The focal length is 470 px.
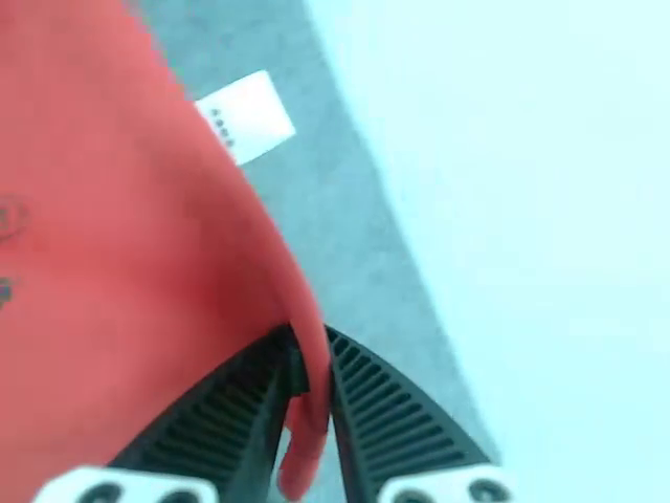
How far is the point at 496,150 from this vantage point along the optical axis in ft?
1.08

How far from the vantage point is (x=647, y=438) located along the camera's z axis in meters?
0.40

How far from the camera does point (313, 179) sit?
1.069 feet

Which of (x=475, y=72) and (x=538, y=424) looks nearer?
(x=475, y=72)

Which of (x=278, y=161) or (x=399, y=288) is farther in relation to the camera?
(x=399, y=288)

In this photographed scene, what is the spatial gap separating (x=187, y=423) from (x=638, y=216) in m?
0.32

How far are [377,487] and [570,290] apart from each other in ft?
1.10

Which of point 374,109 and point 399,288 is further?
point 399,288

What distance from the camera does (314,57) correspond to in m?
0.32

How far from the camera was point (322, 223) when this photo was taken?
13.15 inches

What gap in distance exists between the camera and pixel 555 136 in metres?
0.30

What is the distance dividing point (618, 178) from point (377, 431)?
28.1cm

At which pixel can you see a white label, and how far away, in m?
[246,117], 0.281 m

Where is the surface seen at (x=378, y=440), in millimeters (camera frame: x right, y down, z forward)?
(6, 35, 88)

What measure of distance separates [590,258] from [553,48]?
152 millimetres

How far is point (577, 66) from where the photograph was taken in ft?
0.90

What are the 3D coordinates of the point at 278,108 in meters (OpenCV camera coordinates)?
(-0.042, -0.091, 0.300)

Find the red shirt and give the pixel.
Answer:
[137,263]

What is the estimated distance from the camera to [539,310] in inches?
15.38
